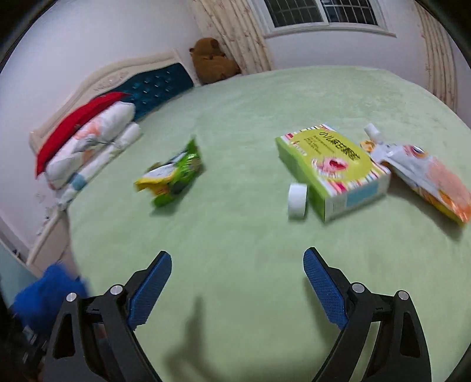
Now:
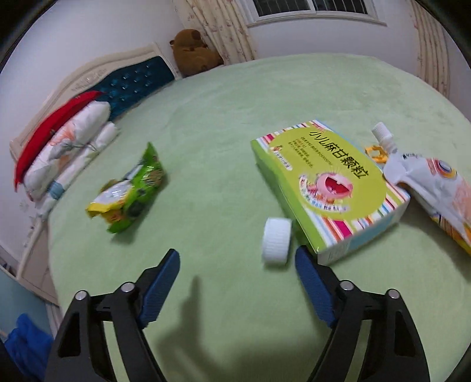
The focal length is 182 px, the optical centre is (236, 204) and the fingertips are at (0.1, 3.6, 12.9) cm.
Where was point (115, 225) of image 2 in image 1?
[159, 198]
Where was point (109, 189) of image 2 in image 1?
[156, 169]
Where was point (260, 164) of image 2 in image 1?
[282, 155]
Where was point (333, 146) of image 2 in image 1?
[336, 141]
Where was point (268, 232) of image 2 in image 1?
[291, 193]
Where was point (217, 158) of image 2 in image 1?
[244, 153]
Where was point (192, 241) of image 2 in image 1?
[229, 209]
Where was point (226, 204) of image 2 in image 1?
[255, 184]
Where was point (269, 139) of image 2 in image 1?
[289, 136]
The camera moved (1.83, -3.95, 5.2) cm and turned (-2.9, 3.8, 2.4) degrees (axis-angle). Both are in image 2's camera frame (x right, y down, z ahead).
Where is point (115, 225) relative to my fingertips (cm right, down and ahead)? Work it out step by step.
In image 1: (159, 198)
Lens distortion: too large to triangulate
Depth: about 18.2 cm
Right of the camera: about -14.6 cm
Down from the camera: about 2.5 cm
Offset = (right, down, depth) - fingertips = (-14.6, 2.5, 18.2) - (0.1, 3.6, 12.9) = (-14.7, -1.1, 5.3) cm
Between the fingers? no
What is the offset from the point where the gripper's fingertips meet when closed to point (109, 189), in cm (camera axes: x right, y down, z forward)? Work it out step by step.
In image 1: (156, 169)
Lens distortion: too large to triangulate
Depth: about 19.1 cm
Right of the camera: about -16.2 cm
Down from the camera: about -1.9 cm
Offset = (right, down, depth) - fingertips = (-16.2, -1.9, 19.1) - (0.1, 3.6, 12.9) = (-16.3, -5.5, 6.2) cm
Between the fingers? no
